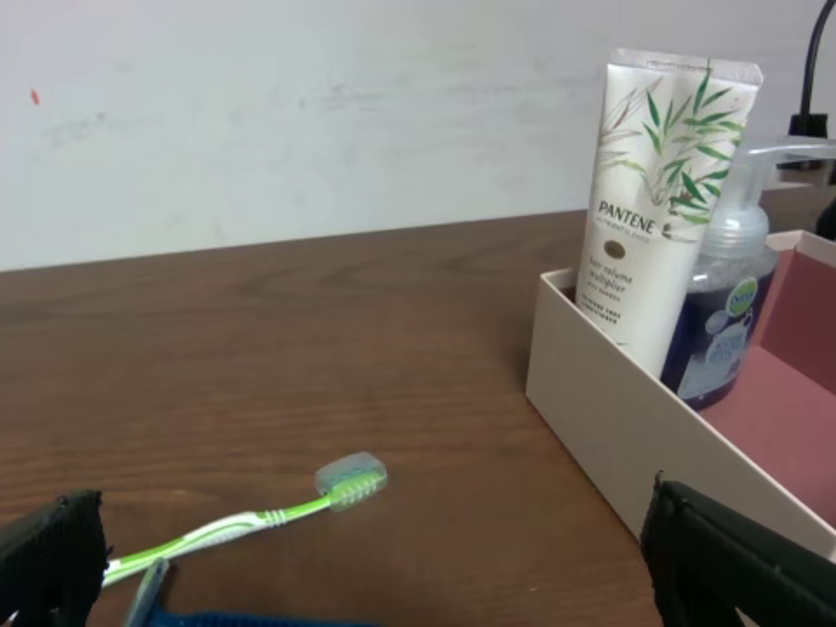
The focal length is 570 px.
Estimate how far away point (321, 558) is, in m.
0.285
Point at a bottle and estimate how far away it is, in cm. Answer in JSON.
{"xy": [735, 267], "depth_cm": 30.4}
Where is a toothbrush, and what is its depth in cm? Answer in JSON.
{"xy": [352, 478], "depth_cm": 31.8}
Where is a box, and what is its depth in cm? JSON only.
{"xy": [798, 450], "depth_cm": 32.8}
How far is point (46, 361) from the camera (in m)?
0.448
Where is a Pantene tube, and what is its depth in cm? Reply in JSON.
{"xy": [678, 101], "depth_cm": 23.9}
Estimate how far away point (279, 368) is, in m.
0.425
